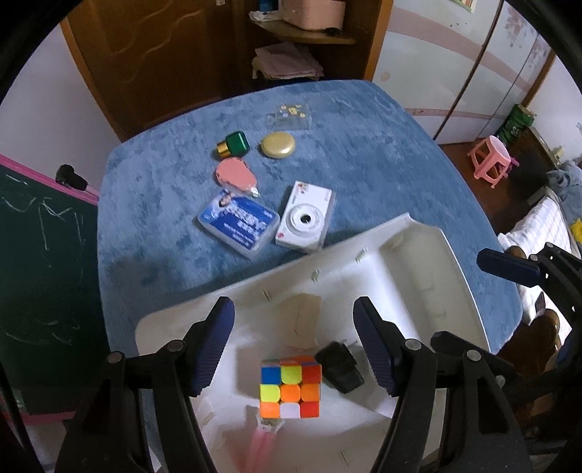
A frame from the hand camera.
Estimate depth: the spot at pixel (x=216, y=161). About 32.4 centimeters
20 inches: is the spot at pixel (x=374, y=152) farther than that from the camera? No
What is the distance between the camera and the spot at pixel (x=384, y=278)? About 26.2 centimeters
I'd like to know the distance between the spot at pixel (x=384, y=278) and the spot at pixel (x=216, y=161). About 29.9 centimeters
